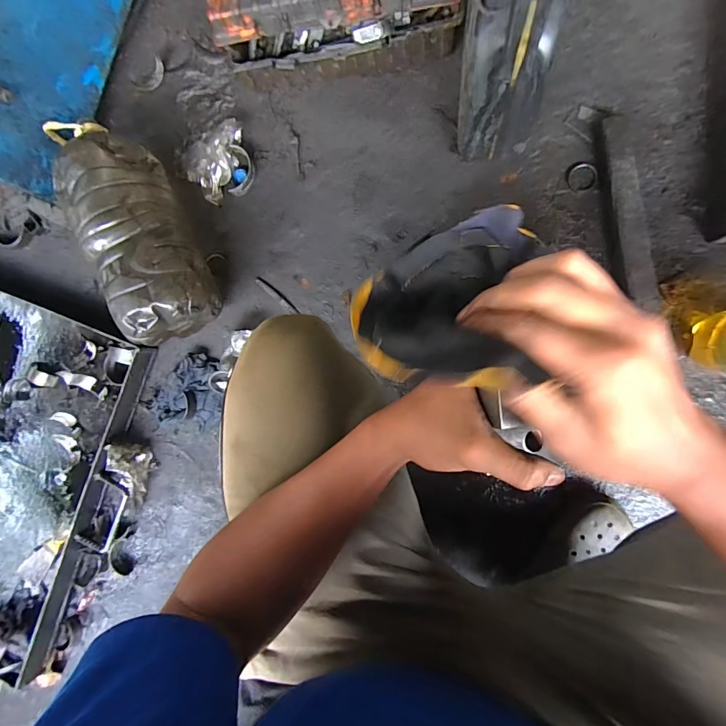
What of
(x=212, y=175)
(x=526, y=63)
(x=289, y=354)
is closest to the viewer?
(x=289, y=354)

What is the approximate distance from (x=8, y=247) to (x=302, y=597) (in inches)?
36.64

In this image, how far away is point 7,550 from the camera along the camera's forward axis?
30.63 inches

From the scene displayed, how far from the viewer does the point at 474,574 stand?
25.84 inches

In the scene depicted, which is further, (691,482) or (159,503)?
(159,503)

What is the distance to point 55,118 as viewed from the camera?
69.2cm

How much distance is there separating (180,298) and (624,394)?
1.953 feet

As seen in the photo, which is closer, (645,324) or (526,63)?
(645,324)

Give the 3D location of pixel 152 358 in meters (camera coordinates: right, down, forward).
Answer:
(-0.397, -0.009, 0.754)

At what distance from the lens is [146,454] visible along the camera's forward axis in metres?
0.749

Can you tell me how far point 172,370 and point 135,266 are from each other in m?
0.227

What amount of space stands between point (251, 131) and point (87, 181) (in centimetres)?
29.0

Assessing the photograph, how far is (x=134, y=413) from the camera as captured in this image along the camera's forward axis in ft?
2.479

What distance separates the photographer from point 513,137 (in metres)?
0.582

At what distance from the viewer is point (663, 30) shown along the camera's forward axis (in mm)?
614

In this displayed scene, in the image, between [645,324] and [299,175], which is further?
[299,175]

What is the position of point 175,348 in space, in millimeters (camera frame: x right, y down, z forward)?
(-359, -27, 766)

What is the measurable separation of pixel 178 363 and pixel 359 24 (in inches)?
25.42

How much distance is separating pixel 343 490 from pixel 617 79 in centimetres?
77.1

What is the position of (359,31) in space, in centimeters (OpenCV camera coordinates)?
(-0.5, -51.5, 62.1)

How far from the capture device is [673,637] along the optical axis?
0.977ft

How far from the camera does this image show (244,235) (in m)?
0.738

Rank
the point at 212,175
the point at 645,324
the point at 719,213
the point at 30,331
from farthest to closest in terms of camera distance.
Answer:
the point at 30,331, the point at 212,175, the point at 719,213, the point at 645,324
